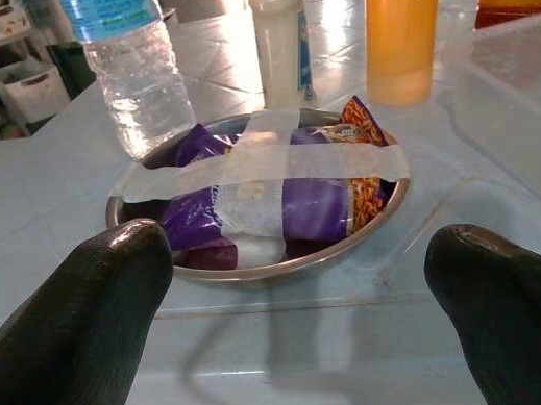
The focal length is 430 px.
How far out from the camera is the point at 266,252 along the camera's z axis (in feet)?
0.67

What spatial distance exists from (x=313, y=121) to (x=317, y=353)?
0.15 metres

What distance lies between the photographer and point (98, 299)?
0.217 ft

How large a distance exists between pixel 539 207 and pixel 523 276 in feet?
0.57

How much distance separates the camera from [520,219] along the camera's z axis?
0.692ft

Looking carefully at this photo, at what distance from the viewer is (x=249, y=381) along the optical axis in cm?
16.3

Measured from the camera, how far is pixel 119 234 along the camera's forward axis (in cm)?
8.4

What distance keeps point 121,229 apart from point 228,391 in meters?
0.11

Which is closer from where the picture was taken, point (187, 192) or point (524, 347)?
point (524, 347)

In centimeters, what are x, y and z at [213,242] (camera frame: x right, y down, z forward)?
(-2.8, 2.0, 20.6)

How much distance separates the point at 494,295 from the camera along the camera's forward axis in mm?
75

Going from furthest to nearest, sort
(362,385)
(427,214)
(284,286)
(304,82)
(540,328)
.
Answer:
(304,82), (427,214), (284,286), (362,385), (540,328)

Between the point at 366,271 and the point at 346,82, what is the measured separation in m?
0.27

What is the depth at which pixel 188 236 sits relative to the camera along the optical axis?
206mm

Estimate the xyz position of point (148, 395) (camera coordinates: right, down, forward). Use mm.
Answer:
(-51, 80, 171)

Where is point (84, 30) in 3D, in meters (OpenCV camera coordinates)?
(-0.117, -0.108, 0.268)

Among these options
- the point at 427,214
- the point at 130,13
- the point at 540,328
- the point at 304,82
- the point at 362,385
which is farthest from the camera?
the point at 304,82

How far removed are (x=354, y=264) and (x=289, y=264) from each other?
0.153 feet

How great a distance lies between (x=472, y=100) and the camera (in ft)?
1.05

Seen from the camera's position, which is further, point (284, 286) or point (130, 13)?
point (130, 13)

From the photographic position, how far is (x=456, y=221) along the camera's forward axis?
0.709ft

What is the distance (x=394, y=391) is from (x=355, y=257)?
0.06 m
